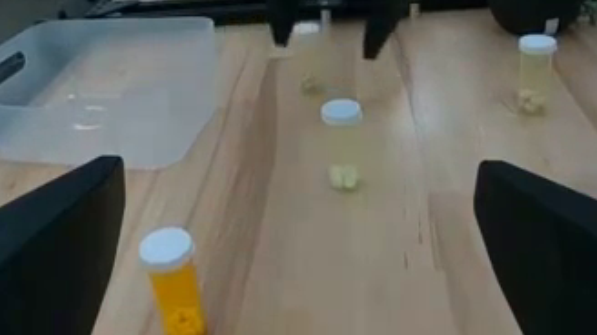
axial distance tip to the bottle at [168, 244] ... 15 cm
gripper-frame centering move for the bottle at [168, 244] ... left by 6 cm / down by 11 cm
